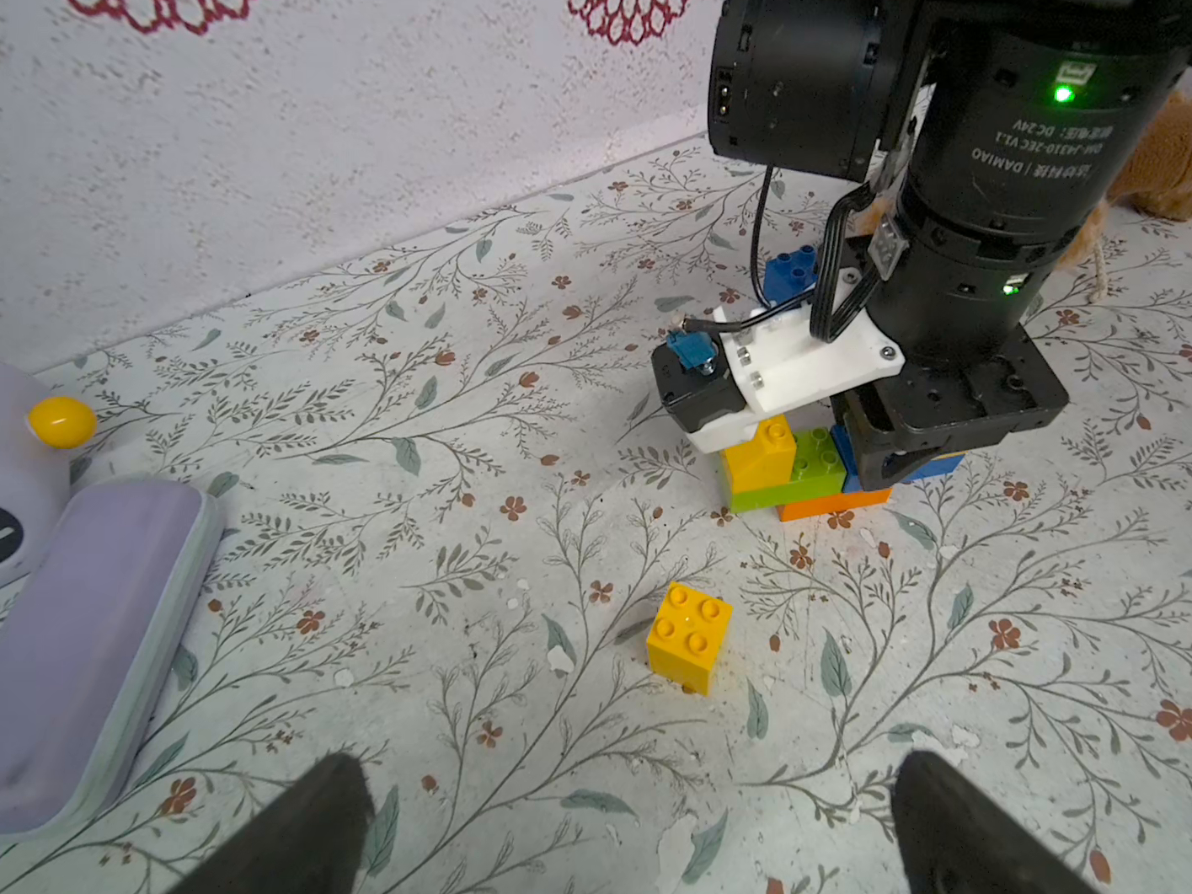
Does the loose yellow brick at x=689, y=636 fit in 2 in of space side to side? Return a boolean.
True

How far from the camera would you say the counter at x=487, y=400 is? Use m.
0.403 m.

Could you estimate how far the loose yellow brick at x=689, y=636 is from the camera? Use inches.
10.3 in.

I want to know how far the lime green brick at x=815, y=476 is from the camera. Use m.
0.270 m.

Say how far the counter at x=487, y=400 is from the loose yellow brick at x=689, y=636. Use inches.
8.9 in.

